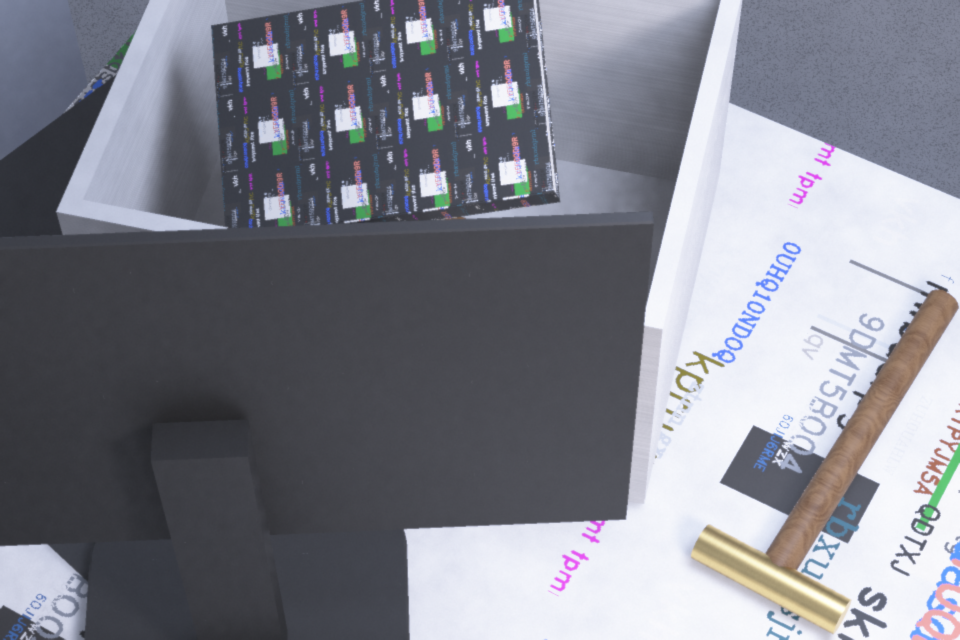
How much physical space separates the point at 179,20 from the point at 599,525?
0.466 metres

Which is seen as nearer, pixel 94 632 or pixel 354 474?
pixel 354 474

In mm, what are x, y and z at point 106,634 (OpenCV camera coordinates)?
(-253, 213, 1473)

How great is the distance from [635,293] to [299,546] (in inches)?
17.20

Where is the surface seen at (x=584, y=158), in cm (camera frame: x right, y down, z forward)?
(8.2, -12.6, 170.1)

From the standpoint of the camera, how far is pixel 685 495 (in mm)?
1544

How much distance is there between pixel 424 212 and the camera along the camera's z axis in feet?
4.753

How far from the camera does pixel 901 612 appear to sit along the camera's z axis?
4.890 feet

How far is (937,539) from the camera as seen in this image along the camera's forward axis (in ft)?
4.994

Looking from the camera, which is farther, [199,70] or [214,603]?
[199,70]

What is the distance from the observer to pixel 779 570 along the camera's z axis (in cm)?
148.0

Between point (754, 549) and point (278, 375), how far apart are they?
427 mm

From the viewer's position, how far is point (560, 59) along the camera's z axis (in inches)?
63.48

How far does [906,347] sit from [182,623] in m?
0.555

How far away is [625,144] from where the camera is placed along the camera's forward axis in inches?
65.93

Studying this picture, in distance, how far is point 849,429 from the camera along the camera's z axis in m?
1.546

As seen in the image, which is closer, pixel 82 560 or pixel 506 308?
pixel 506 308
